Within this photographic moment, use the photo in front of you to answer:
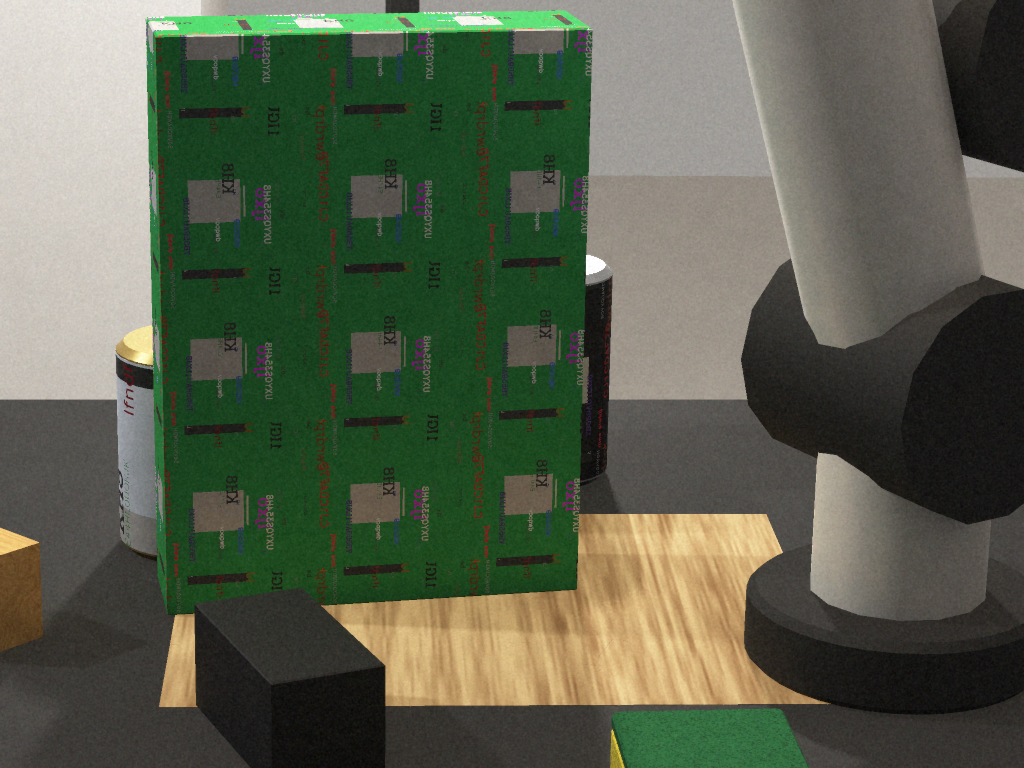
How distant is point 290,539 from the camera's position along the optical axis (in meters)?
1.29

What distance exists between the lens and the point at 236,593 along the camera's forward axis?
4.235 ft

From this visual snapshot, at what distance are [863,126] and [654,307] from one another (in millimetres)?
3719

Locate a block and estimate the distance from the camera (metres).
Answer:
(289,683), 1.091 metres

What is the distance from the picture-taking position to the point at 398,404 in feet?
4.20

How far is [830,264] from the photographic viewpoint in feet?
3.79

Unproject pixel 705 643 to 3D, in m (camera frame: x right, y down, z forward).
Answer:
(0.092, 0.124, 1.267)

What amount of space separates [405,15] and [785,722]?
0.40 m

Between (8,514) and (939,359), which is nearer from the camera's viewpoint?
(939,359)

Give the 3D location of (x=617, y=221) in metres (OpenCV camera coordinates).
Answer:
(0.218, -0.335, 5.472)

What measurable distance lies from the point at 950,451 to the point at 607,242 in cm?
415.0

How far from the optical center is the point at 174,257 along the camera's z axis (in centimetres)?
123.6

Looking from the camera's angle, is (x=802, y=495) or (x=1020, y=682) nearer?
(x=1020, y=682)

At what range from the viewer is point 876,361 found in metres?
1.16

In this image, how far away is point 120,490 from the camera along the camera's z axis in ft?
4.48

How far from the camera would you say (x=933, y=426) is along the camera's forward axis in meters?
1.15

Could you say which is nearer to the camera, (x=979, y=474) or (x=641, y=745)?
(x=641, y=745)

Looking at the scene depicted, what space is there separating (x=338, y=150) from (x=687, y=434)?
0.41 metres
